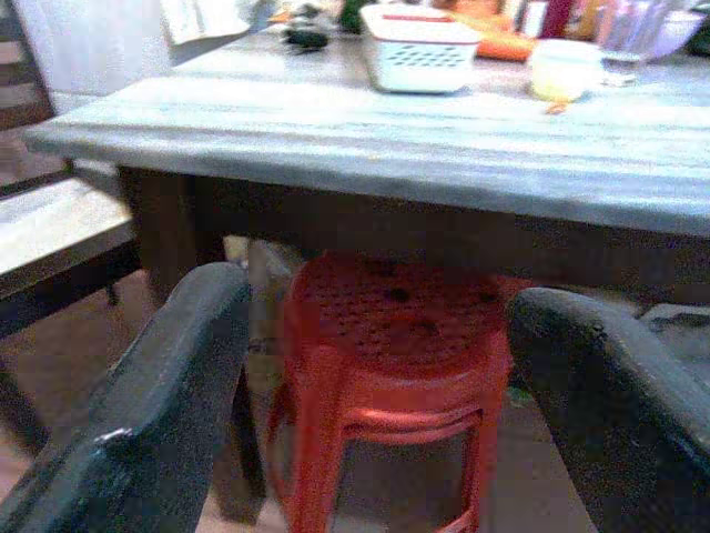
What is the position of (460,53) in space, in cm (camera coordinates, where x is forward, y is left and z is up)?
(42.5, -9.6, 19.8)

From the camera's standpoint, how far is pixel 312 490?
590 millimetres

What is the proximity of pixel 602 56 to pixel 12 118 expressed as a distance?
1028mm

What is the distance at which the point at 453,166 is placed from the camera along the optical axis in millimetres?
311

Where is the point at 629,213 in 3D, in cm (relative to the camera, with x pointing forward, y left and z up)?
(28.0, -16.8, 3.1)

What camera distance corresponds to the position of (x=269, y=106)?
1.323 feet

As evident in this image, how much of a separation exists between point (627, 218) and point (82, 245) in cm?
75.6

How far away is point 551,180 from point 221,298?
0.893 ft

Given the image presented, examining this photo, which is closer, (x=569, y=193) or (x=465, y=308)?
(x=569, y=193)

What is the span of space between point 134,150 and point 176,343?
304 mm

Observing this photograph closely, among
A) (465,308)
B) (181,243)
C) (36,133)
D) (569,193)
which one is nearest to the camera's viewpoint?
(569,193)

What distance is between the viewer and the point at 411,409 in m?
0.501

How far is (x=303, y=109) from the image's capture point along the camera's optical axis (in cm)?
40.1

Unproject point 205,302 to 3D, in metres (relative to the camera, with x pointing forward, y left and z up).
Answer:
(0.080, 0.027, -0.007)

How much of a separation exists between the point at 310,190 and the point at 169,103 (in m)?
0.165

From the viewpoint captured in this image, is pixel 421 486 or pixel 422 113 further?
pixel 421 486

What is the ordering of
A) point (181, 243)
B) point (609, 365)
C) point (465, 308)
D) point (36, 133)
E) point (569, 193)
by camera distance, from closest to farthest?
point (609, 365), point (569, 193), point (36, 133), point (181, 243), point (465, 308)

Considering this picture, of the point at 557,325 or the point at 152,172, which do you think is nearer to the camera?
the point at 557,325

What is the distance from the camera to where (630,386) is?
0.065 meters

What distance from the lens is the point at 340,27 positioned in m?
0.726

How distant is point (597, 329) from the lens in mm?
75

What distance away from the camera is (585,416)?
76 mm

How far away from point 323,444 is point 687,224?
441mm
